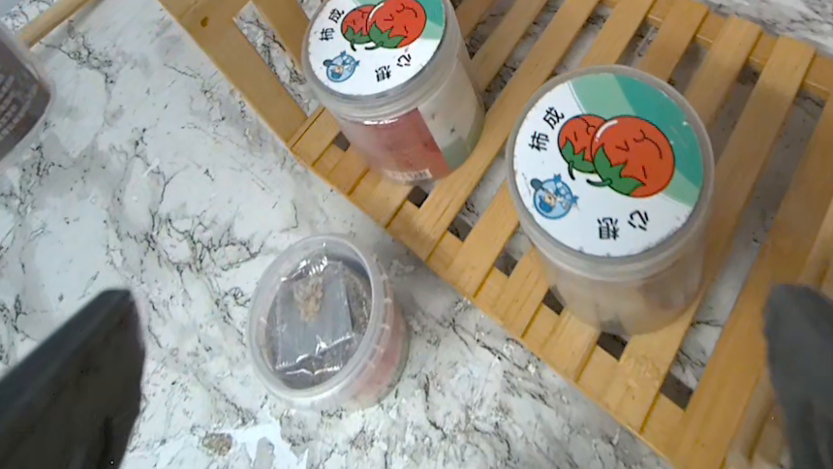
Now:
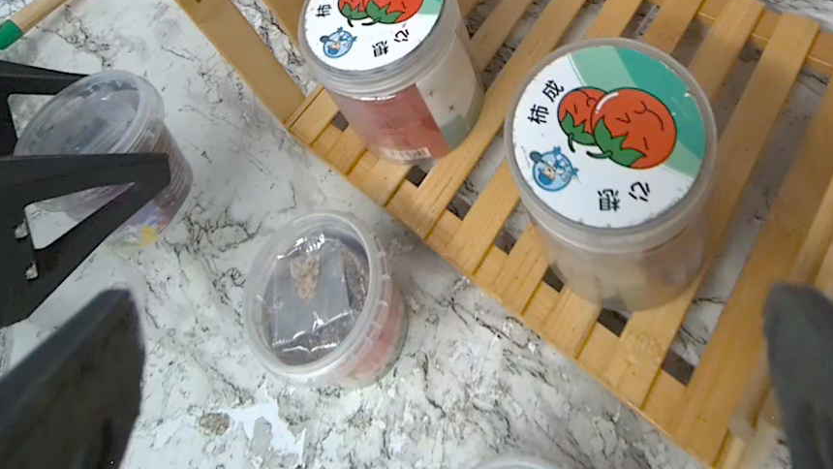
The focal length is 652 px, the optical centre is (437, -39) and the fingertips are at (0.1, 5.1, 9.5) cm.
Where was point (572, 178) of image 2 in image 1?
[572, 206]
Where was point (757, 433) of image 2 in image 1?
[753, 466]
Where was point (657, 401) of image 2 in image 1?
[655, 425]
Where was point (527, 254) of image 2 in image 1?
[527, 276]
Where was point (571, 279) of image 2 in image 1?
[571, 303]
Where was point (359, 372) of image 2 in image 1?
[361, 394]
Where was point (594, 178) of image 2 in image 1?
[593, 206]
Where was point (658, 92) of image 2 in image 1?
[656, 120]
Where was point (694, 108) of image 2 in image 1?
[691, 136]
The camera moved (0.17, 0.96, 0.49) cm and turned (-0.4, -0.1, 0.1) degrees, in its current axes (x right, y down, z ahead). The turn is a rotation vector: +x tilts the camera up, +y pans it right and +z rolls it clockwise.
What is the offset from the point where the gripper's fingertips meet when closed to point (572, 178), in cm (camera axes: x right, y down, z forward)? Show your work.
Same point in image 1: (572, 206)
Lens distortion: small, but non-square pixels can throw off triangulation
Depth by eye ≈ 25.4 cm
Right of the camera ≈ 5.3 cm
Down from the camera ≈ 7.9 cm
Offset = (right, down, depth) - fingertips = (5.3, 7.9, 25.4) - (0.1, 5.1, 9.5) = (5.2, 2.8, 15.9) cm
Between the fingers? no
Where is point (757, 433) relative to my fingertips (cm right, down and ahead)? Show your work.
Same point in image 1: (753, 466)
Lens distortion: small, but non-square pixels can throw off triangulation
Depth by eye ≈ 24.7 cm
Right of the camera ≈ 12.2 cm
Down from the camera ≈ 16.7 cm
Offset = (right, down, depth) - fingertips = (12.2, 16.7, 24.7) - (0.1, 5.1, 9.5) = (12.1, 11.6, 15.2) cm
Between the fingers? no
